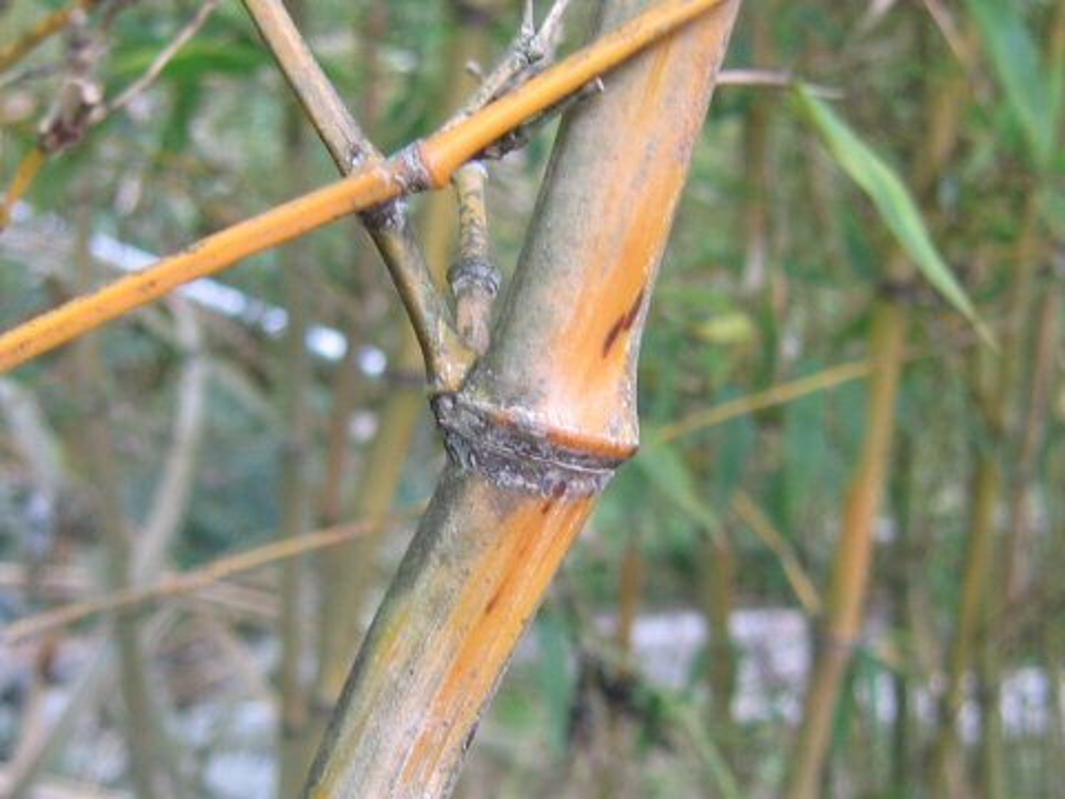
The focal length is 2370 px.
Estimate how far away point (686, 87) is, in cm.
39.3
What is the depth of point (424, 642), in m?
0.39
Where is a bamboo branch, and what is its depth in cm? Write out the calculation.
Position in the image: (473, 260)
Edge pixels: (471, 163), (478, 354)
Size in the image = sqrt((478 - 471)**2 + (354 - 163)**2) = 191 px
True size ~ 3.2 cm
Distance from the camera = focal length * true size / size in the image = 2370 * 3.2 / 191 = 39.7 cm
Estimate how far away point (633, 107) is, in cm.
39.0
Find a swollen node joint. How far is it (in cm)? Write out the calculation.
Position in the image: (520, 451)
Edge pixels: (433, 411), (606, 482)
Size in the image = sqrt((606 - 433)**2 + (482 - 411)**2) = 187 px
True size ~ 3.1 cm
Distance from the camera = focal length * true size / size in the image = 2370 * 3.1 / 187 = 39.3 cm
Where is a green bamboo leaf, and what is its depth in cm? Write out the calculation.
Position in the image: (886, 200)
Edge pixels: (799, 85), (992, 340)
Size in the image = sqrt((992 - 799)**2 + (340 - 85)**2) = 320 px
True size ~ 7.0 cm
Distance from the camera = focal length * true size / size in the image = 2370 * 7.0 / 320 = 51.8 cm
